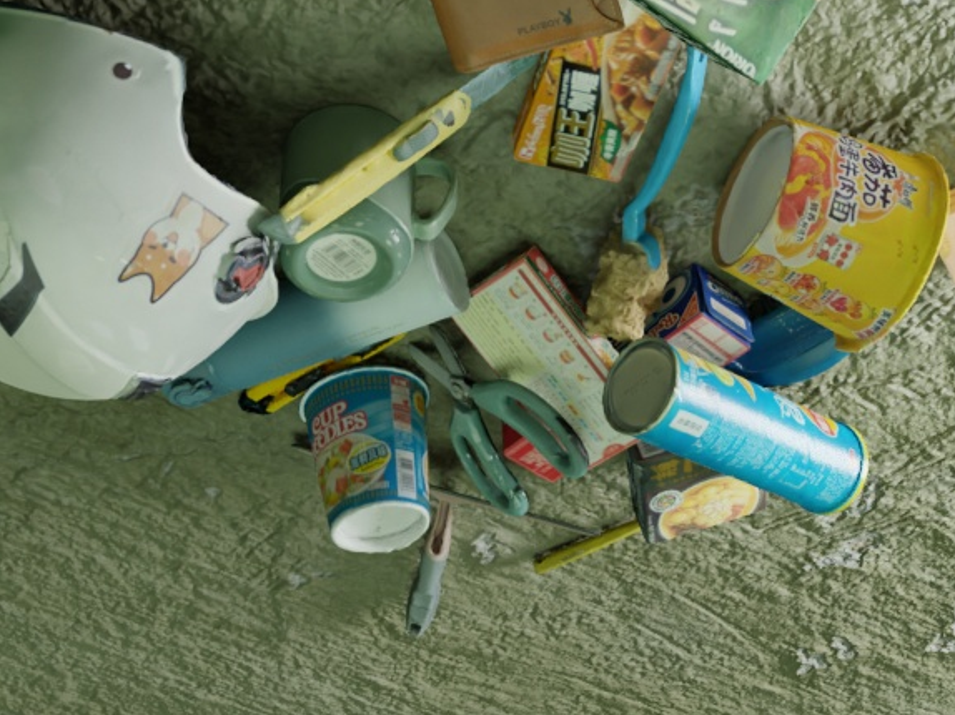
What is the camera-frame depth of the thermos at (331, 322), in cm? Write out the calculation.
Edge pixels: (163, 387), (468, 283)
Real span across the line of sight: about 22.1 cm
Span in the image = sqrt((468 - 163)^2 + (387 - 283)^2) = 322 px
Focal length: about 1530 px
Distance from the camera = focal length * real span / span in the image = 1530 * 22.1 / 322 = 105.0 cm
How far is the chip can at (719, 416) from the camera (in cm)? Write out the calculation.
Edge pixels: (610, 372), (863, 484)
Real span across the line of sight: about 19.6 cm
Span in the image = sqrt((863 - 610)^2 + (484 - 372)^2) = 277 px
Distance from the camera = focal length * real span / span in the image = 1530 * 19.6 / 277 = 108.3 cm
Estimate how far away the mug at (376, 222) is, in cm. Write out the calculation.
Edge pixels: (360, 104), (360, 300)
Real span across the line of sight: about 12.3 cm
Span in the image = 300 - 104 = 196 px
Distance from the camera = focal length * real span / span in the image = 1530 * 12.3 / 196 = 96.0 cm
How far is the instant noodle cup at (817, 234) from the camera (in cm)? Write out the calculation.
Edge pixels: (717, 204), (934, 264)
Real span across the line of sight: about 14.7 cm
Span in the image = sqrt((934 - 717)^2 + (264 - 204)^2) = 225 px
Distance from the camera = focal length * real span / span in the image = 1530 * 14.7 / 225 = 100.0 cm
